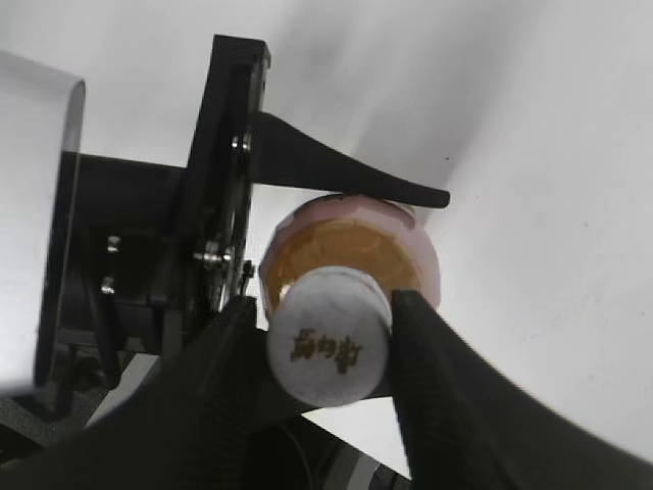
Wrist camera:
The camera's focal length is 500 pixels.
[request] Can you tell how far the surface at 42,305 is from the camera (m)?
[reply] Its depth is about 0.10 meters.
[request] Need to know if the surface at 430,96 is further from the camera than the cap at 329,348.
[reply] yes
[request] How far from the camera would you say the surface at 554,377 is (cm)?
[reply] The depth is 32 centimeters.
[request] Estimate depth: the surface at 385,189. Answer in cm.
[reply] It's about 17 centimeters away.
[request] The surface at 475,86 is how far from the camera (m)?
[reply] Somewhere near 0.31 meters.
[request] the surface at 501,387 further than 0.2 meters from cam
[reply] no
